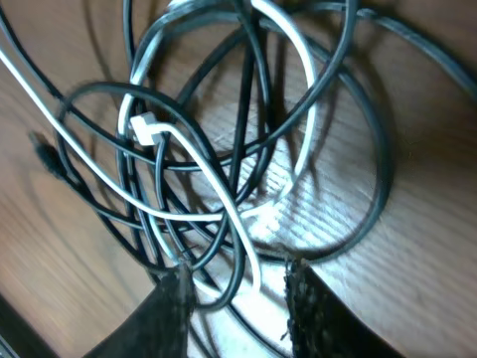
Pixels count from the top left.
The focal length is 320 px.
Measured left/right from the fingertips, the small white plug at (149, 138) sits 3.7 cm left.
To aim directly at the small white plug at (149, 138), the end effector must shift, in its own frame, up.
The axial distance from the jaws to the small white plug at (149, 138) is 6.8 cm.
